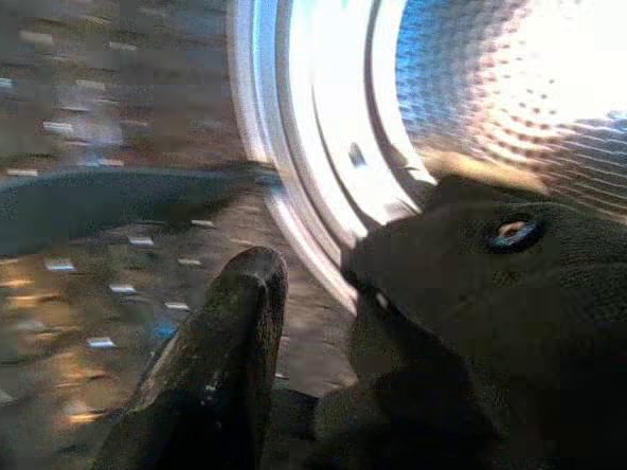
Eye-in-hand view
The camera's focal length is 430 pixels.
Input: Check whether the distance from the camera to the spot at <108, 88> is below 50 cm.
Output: Yes
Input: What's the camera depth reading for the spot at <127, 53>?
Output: 34.4 cm
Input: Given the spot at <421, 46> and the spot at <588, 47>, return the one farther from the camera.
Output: The spot at <421, 46>
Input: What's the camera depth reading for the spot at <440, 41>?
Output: 41.0 cm
